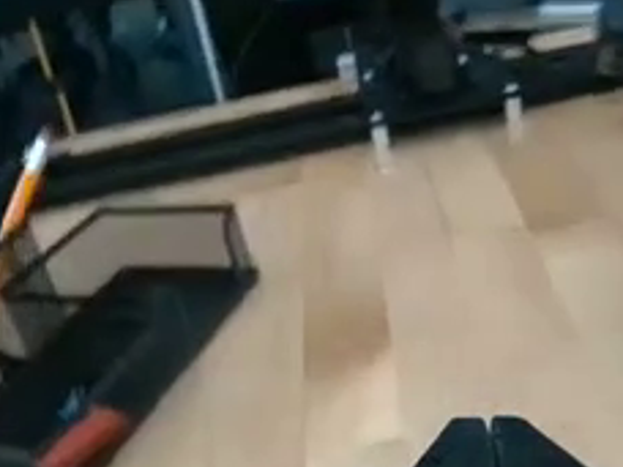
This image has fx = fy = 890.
1. Depth ordering question: the spot at column 536, row 263 in front of the spot at column 378, row 405 relative to the camera? Reply YES or NO.
NO.
2. Looking at this photo, is the spot at column 127, row 421 or the spot at column 132, row 236 farther from where the picture was taken?
My answer is the spot at column 132, row 236.
3. What depth would a depth sensor at the camera report for the spot at column 386, row 263?
The spot at column 386, row 263 sits about 541 millimetres away.
4. What depth does the camera see the spot at column 239, row 323 at?
519 millimetres, roughly.
5. what is distance of the spot at column 195, row 296 to the camera
Estimated at 540 millimetres.
6. Please give distance of the spot at column 536, row 263 from the spot at column 127, row 421.
About 241 millimetres, straight-line.
